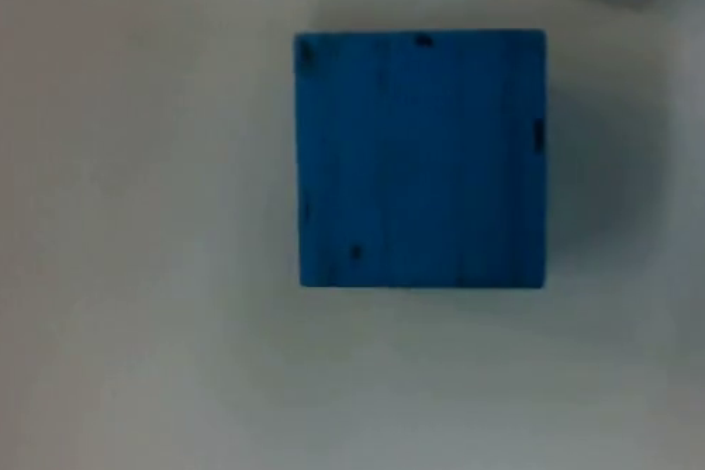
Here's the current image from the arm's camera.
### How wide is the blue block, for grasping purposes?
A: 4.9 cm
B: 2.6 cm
A

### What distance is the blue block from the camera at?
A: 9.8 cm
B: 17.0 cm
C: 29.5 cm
B

